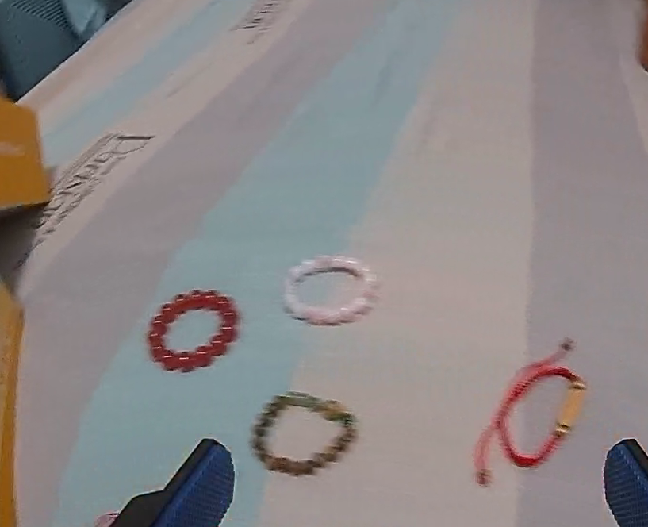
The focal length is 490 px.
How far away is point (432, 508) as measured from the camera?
0.806 feet

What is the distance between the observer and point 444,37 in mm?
739

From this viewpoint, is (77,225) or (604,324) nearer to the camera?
(604,324)

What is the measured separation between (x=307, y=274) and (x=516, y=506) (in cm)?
23.3

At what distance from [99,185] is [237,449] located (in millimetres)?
405

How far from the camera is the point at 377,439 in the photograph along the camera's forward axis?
28.2 centimetres

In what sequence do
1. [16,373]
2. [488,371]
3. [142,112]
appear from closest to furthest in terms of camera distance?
[488,371] < [16,373] < [142,112]

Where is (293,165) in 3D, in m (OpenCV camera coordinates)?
(-0.034, -0.104, 0.515)

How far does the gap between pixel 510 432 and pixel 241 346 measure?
0.638 ft

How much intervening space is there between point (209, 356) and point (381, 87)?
1.460 feet

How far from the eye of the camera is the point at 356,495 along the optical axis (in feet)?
0.847

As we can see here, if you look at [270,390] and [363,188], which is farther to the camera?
[363,188]

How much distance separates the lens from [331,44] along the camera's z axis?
2.501 ft

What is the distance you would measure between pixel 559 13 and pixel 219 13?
69.1cm

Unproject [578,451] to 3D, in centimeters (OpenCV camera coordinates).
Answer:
(15.2, 11.4, 25.2)

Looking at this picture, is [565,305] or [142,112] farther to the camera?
[142,112]

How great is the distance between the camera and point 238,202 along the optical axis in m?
0.477

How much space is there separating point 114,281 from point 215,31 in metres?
0.665

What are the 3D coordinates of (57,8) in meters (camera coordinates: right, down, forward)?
(-0.697, -0.639, 0.973)

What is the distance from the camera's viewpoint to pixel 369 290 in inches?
14.28

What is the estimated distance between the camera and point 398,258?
392 mm

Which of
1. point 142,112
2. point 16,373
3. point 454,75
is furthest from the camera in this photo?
point 142,112

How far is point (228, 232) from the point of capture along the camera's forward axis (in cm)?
44.5
